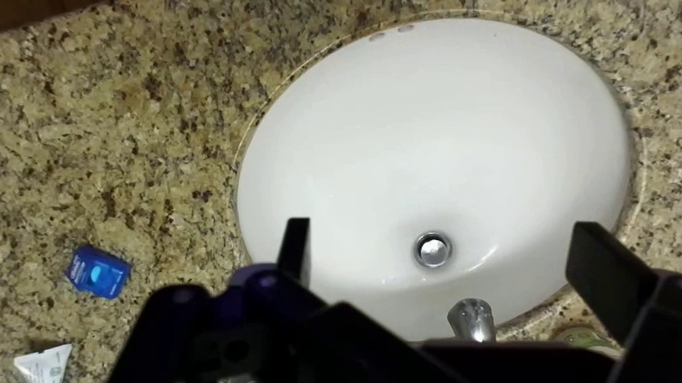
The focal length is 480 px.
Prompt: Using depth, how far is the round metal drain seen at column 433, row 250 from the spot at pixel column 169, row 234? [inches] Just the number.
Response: 11.1

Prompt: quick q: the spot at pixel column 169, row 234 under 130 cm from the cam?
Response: Yes.

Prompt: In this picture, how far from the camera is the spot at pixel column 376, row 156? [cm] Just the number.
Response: 49.3

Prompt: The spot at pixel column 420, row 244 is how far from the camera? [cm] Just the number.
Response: 51.7

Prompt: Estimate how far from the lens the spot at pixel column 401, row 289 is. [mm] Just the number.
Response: 529

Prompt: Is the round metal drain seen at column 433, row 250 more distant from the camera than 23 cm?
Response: Yes.

